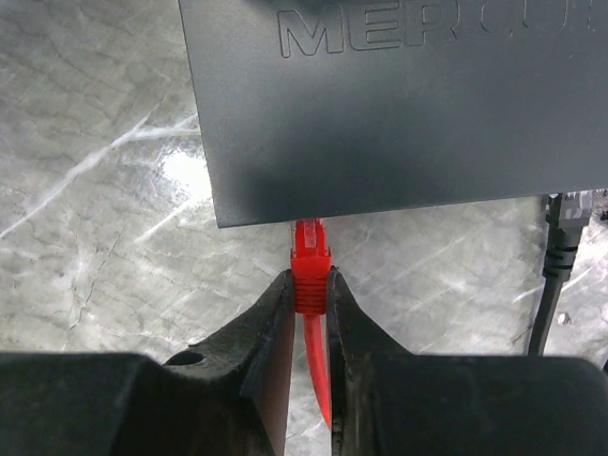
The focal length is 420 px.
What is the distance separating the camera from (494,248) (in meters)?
0.152

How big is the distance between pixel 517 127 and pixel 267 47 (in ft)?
0.236

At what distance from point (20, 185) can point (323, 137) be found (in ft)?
0.347

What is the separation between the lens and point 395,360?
3.3cm

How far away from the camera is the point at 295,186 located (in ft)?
0.393

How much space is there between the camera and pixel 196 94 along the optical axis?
0.370 ft

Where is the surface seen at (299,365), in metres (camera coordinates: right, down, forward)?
(-0.002, 0.055, 0.167)

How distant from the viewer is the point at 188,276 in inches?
6.13

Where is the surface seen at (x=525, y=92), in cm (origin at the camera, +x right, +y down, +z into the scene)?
(6.1, -3.7, 11.2)

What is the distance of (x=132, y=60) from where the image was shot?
0.133m

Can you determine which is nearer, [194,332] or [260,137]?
[260,137]

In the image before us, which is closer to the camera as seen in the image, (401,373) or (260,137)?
(401,373)

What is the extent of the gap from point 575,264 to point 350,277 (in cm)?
8.6

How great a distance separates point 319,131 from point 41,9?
0.304 feet

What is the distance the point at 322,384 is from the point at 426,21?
0.409ft

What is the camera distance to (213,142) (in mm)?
117

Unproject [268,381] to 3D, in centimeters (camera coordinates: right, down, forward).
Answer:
(-0.7, 3.0, 8.3)

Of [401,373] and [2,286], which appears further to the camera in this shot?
[2,286]

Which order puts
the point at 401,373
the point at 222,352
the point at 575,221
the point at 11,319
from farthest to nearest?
the point at 11,319
the point at 575,221
the point at 222,352
the point at 401,373

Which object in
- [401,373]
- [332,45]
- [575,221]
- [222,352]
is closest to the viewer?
[401,373]

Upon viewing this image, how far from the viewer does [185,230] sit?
0.150 metres

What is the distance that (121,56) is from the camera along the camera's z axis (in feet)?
0.436

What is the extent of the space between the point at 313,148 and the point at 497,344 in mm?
113
